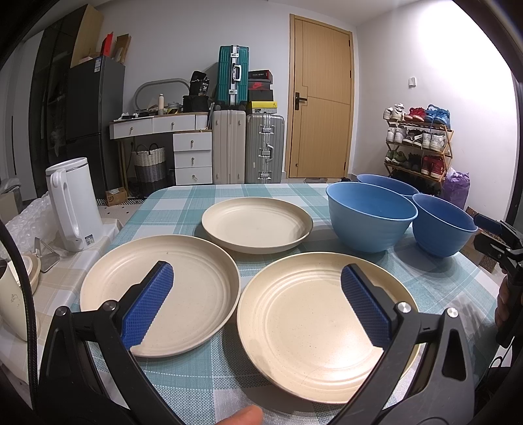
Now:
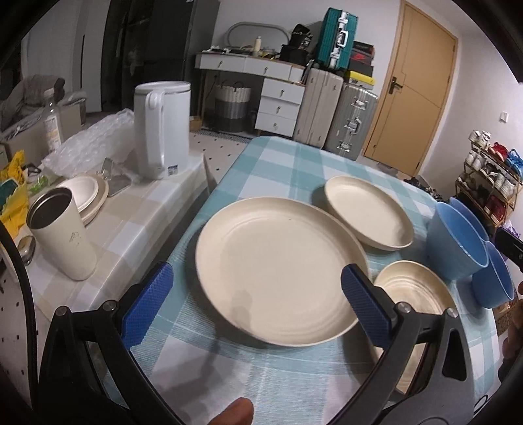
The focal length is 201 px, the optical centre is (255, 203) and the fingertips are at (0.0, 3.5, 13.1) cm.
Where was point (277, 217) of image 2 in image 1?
[155, 254]
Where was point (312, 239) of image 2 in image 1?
[188, 264]
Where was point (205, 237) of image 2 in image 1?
[89, 281]
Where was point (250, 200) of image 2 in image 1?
[125, 245]
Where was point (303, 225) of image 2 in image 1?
[179, 254]
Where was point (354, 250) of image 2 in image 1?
[227, 263]
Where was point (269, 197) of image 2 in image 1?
[143, 238]
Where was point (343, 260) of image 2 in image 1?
[219, 276]
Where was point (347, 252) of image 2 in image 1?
[223, 268]
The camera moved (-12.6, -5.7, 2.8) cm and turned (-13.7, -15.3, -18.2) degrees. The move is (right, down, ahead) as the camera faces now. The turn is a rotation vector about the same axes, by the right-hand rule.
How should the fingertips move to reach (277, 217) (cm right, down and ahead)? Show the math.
In image 1: (155, 254)
Lens distortion: too large to triangulate
Depth ≈ 31.9 cm
Right of the camera = (x - centre x) × depth / focal length = (277 - 255) × 31.9 / 201 = 3.5 cm
Down from the camera = (y - centre y) × depth / focal length = (217 - 203) × 31.9 / 201 = 2.2 cm
From the fingertips = (right, down, depth) - fingertips = (3.5, 2.2, 31.9) - (0.0, 3.5, 13.1) = (3.5, -1.3, 18.8) cm
Between the fingers? no
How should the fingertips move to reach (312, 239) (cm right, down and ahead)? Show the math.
In image 1: (188, 264)
Lens distortion: too large to triangulate
Depth ≈ 29.6 cm
Right of the camera ≈ 8.8 cm
Down from the camera ≈ 5.5 cm
From the fingertips = (right, down, depth) - fingertips = (8.8, 5.5, 29.6) - (0.0, 3.5, 13.1) = (8.8, 2.0, 16.5) cm
Between the fingers? no
